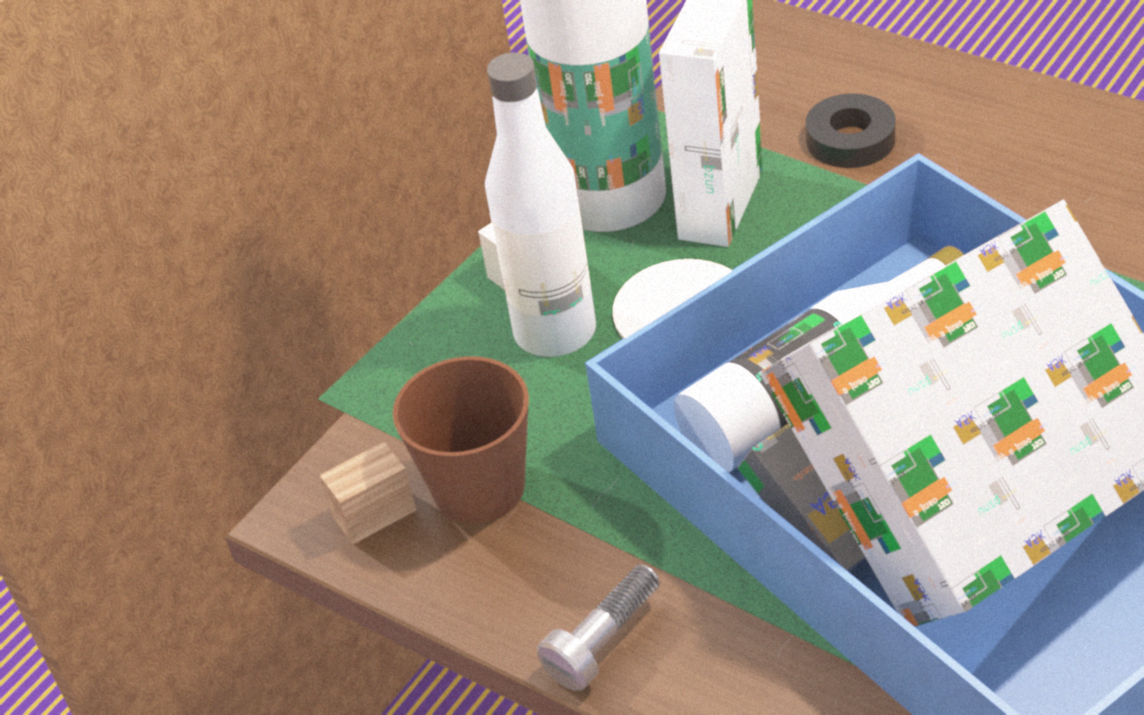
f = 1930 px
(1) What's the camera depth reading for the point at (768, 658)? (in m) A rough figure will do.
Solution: around 1.2 meters
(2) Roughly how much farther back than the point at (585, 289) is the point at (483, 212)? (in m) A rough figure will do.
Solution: around 0.6 meters
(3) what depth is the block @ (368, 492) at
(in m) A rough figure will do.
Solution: around 1.2 meters
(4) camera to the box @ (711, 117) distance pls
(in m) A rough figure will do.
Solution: around 1.3 meters
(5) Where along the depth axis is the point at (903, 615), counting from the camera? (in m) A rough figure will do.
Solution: around 1.1 meters
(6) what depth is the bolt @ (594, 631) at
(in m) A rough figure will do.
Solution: around 1.2 meters
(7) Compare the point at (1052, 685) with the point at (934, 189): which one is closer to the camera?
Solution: the point at (1052, 685)
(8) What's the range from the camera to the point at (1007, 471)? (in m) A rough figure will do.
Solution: around 1.1 meters
